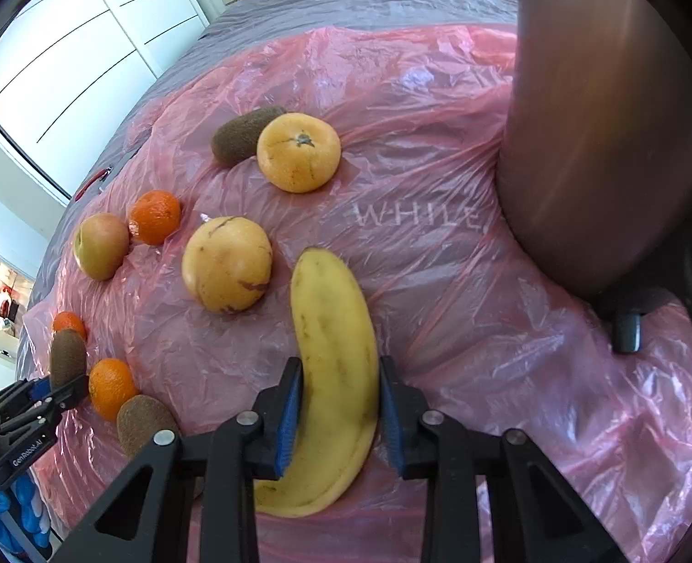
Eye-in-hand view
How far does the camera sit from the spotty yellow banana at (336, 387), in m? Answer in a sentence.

The distance between the lens and the spotty yellow banana at (336, 387) is 0.097 m.

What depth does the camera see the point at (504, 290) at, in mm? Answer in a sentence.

The point at (504, 290) has a depth from the camera of 115 mm.

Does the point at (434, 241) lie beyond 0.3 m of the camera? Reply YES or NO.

NO.

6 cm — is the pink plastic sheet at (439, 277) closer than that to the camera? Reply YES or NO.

NO.

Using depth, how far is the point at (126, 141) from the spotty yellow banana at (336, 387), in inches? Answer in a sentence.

The spotty yellow banana at (336, 387) lies at a distance from the point at (126, 141) of about 23.1 in.

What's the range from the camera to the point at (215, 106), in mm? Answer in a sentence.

Relative to the camera, the point at (215, 106) sits at a depth of 232 mm.

